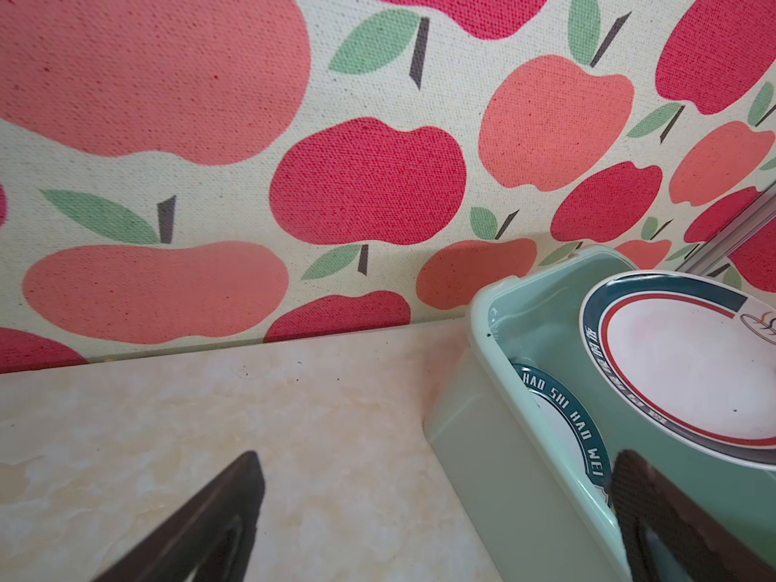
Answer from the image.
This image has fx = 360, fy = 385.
Input: If this photo were rotated 180 degrees, which side would the lettered plate seen at (687, 345) be on, right or left? Answer in JSON.
Output: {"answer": "left"}
Input: If the image were rotated by two quarter turns, would the lettered plate seen at (687, 345) sit on the left or right? Answer in JSON.
Output: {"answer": "left"}
